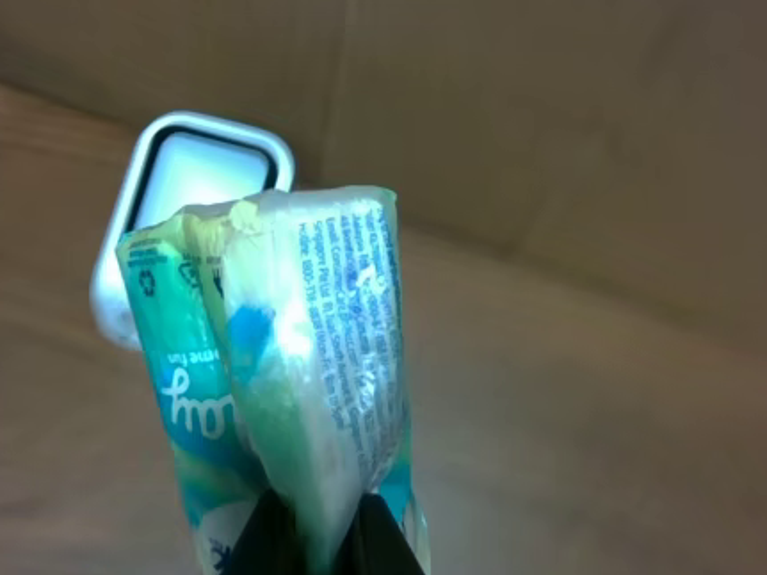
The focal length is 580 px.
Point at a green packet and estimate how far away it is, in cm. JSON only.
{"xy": [264, 273], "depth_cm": 7.8}
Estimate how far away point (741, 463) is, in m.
0.369
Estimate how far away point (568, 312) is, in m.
0.401
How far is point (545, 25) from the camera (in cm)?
26.4
